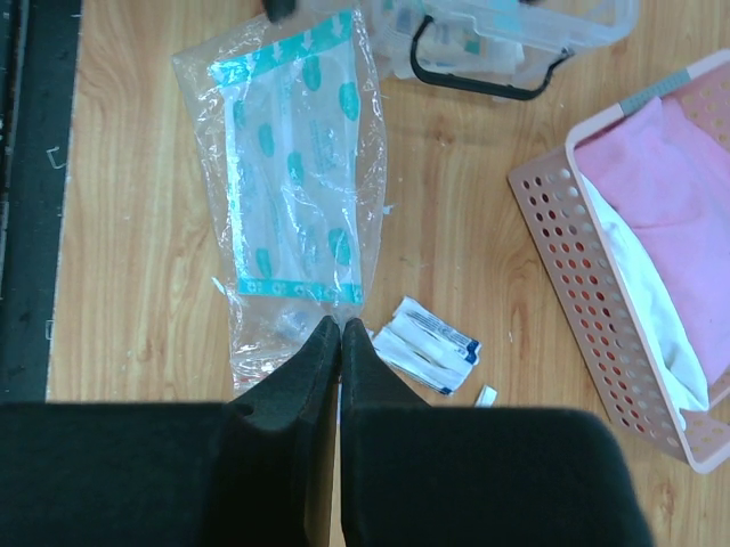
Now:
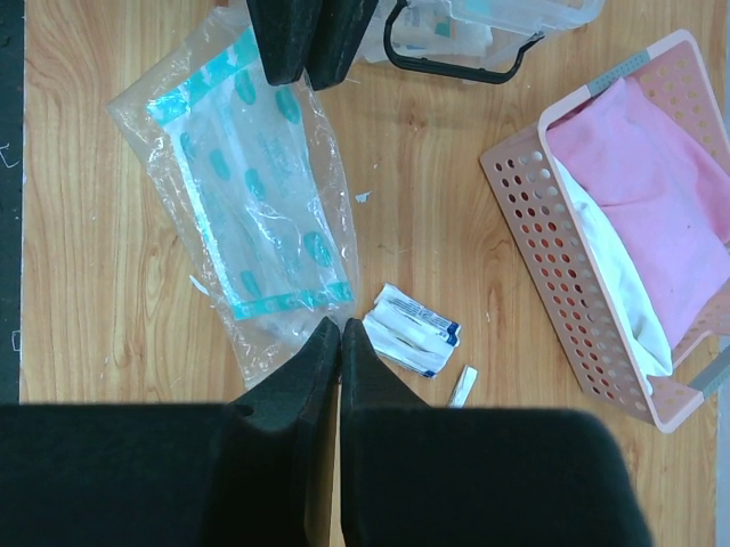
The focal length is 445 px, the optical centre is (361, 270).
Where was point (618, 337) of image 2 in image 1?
[648, 366]
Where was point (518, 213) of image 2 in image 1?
[545, 232]
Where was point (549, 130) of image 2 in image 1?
[577, 148]
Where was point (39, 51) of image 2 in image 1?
[90, 63]
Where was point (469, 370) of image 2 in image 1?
[488, 390]
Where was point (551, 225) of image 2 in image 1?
[578, 245]
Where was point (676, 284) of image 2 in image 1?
[716, 313]
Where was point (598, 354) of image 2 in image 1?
[627, 383]
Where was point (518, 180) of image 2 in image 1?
[545, 198]
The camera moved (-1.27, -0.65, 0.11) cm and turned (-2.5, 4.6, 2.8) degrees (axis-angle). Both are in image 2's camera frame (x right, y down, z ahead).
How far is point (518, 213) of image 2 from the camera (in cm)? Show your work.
In image 1: (545, 232)
Lens distortion: small
Corrected for the turn = (545, 232) rotated by (2.5, -4.6, -2.8) degrees = (503, 206)
Parallax in x = 503 − 518 = -15 px
Pixels from centre = 503 − 361 = 142 px
Depth = (focal length × move right − pixels from centre × move ahead) ÷ parallax = (445 × (-1.27) − 142 × 0.11) ÷ (-15) = (-565.15 − 15.62) ÷ (-15) = -580.77 ÷ (-15) = 38.7 cm
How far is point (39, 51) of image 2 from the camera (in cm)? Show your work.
In image 1: (90, 63)
Lens distortion: small
Corrected for the turn = (90, 63) rotated by (2.5, -4.6, -2.8) degrees = (20, 42)
Parallax in x = 20 − 39 = -19 px
Pixels from centre = 20 − 361 = -341 px
Depth = (focal length × move right − pixels from centre × move ahead) ÷ parallax = (445 × (-1.27) − (-341) × 0.11) ÷ (-19) = (-565.15 − (-37.51)) ÷ (-19) = -527.64 ÷ (-19) = 27.8 cm
